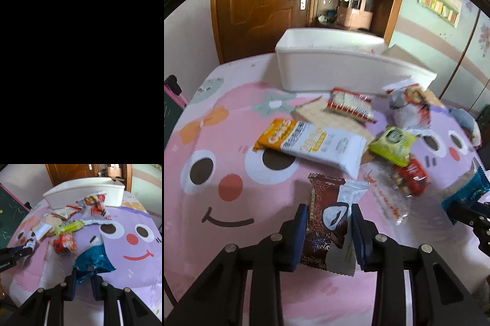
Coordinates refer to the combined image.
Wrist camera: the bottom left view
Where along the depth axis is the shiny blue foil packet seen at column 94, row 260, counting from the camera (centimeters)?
The depth is 8.2 cm.
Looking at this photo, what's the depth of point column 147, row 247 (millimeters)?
Around 129 mm.
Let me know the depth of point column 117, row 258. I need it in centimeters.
Roughly 13.5 cm from the viewpoint.
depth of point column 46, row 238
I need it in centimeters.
The depth is 20.5 cm.
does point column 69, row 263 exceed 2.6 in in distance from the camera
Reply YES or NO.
YES
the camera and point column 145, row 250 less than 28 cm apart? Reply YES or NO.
YES
